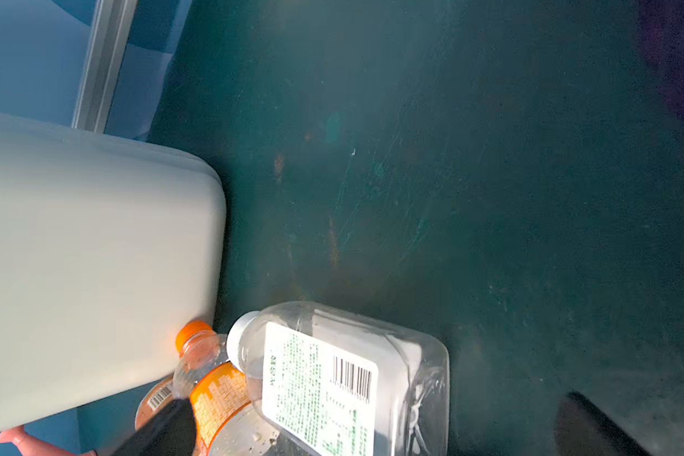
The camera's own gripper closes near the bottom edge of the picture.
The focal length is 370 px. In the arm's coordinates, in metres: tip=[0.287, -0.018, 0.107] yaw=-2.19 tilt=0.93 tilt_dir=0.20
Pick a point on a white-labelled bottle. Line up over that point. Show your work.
White-labelled bottle: at (346, 376)
Spot straight below the gripper: (513, 343)
Gap right in the image ≈ -0.066 m
Gap up in the image ≈ -0.018 m
Image right, in the arm's axes = (cos(yaw), sin(yaw)) = (cos(-2.19), sin(-2.19)) = (-0.580, -0.814)
Image up, in the arm's axes = (-sin(yaw), cos(yaw)) = (0.814, -0.580)
Move = gap right · image right + gap up · image up = -0.066 · (-0.580, -0.814) + (-0.018) · (0.814, -0.580) = (0.024, 0.064) m
Goal = tip + move = (0.287, -0.018) + (0.024, 0.064) = (0.311, 0.046) m
Distance to move = √(0.024² + 0.064²) = 0.068 m
Lined up before moving (within 0.02 m)? 0.068 ≥ 0.02, so no
